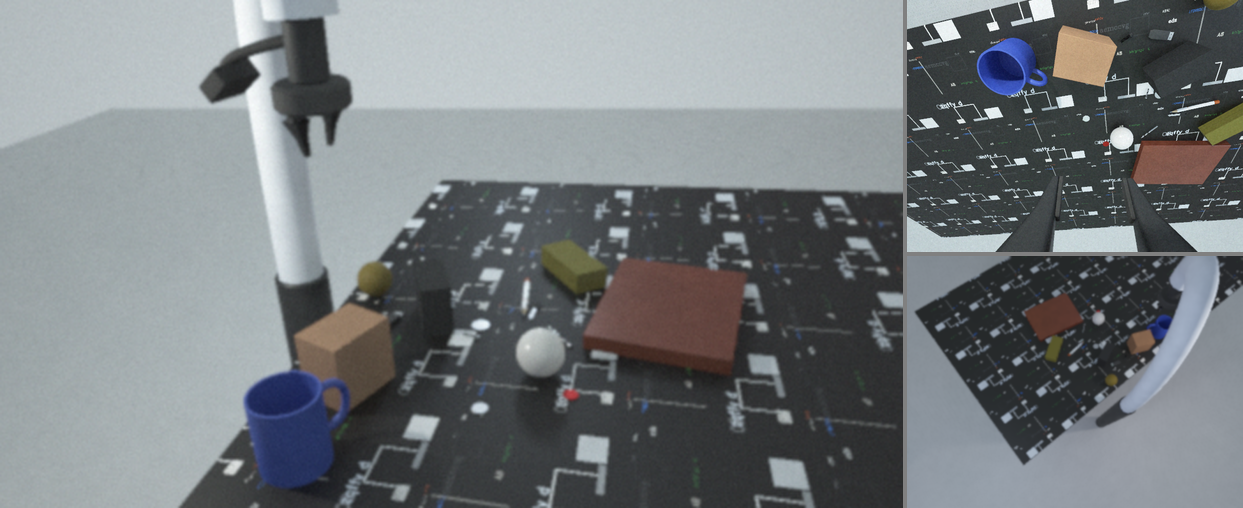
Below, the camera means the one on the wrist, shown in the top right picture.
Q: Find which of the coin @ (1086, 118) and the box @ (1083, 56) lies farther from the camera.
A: the coin
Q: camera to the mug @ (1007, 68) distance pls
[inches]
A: 15.0 in
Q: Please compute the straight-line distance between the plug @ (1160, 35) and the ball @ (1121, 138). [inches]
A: 9.4 in
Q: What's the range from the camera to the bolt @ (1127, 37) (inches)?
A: 13.2 in
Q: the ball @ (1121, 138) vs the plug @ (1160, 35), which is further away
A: the ball
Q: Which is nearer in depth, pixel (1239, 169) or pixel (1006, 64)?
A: pixel (1006, 64)
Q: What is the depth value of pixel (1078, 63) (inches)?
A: 11.2 in
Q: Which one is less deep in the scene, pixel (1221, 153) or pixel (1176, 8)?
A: pixel (1176, 8)
